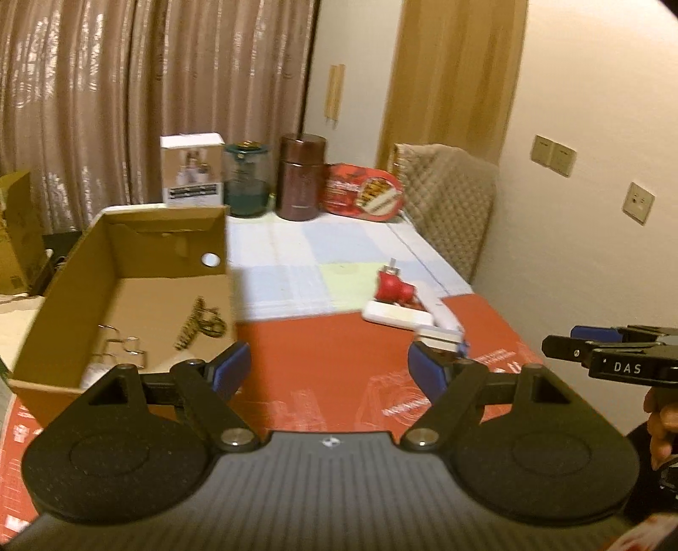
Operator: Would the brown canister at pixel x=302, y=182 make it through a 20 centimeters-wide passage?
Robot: yes
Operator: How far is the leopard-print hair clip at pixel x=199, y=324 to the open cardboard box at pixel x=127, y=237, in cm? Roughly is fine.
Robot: 19 centimeters
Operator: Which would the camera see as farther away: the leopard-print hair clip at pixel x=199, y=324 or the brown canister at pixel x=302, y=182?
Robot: the brown canister
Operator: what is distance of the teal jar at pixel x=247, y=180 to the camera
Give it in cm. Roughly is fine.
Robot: 68 centimeters
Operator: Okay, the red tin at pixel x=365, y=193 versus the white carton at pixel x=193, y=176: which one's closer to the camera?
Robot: the white carton
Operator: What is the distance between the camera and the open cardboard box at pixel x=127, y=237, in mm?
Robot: 434 millimeters
